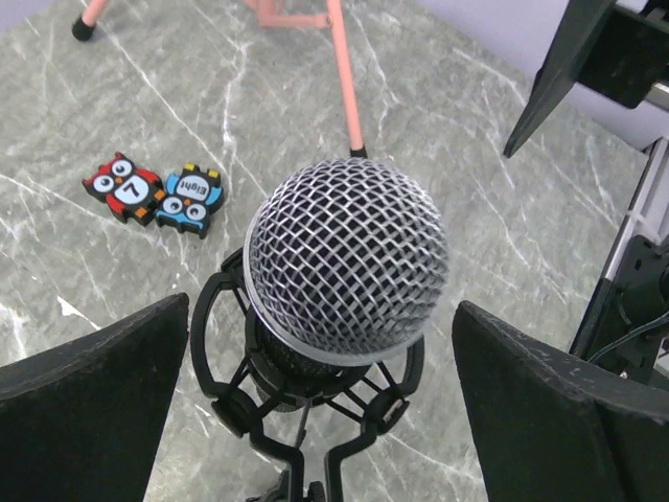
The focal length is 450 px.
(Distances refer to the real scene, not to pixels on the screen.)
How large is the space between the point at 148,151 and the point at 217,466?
317 mm

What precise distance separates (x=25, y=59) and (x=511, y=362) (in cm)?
58.8

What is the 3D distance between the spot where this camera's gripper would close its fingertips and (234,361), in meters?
0.282

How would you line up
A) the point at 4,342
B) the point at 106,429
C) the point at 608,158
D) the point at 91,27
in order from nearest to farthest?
1. the point at 106,429
2. the point at 4,342
3. the point at 91,27
4. the point at 608,158

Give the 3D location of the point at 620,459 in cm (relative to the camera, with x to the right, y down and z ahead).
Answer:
(4.0, 2.9, 6.1)

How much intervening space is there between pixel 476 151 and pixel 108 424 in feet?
1.773

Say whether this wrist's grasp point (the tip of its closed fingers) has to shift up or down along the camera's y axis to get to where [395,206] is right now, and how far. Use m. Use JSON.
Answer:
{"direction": "up", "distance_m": 0.028}

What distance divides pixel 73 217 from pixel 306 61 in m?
0.327

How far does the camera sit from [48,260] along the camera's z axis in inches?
16.13

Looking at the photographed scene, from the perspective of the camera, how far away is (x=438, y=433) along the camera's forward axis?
0.415 meters

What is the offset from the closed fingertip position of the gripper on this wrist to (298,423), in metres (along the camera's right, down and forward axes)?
(-0.027, 0.133, 0.246)

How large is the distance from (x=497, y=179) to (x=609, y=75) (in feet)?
0.959

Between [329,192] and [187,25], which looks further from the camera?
[187,25]

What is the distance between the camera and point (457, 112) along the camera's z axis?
1.907ft

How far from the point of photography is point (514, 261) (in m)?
0.506

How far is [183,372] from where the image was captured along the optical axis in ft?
1.292

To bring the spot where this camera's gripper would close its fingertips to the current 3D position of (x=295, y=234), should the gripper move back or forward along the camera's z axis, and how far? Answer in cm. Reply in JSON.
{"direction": "back", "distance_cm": 4.9}

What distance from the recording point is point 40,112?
18.39 inches

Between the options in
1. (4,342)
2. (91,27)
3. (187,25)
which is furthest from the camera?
(187,25)

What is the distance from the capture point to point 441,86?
59.4 cm

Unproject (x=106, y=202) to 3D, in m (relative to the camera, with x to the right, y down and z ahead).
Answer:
(-0.217, -0.046, 0.430)

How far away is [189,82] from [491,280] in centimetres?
40.8

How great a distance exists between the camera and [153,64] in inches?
20.40

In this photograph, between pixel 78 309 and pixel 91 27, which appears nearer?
pixel 78 309

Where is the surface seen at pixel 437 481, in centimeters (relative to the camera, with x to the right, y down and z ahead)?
(9.2, 20.5, 39.8)

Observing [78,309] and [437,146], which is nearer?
[78,309]

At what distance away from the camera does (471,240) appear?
1.662ft
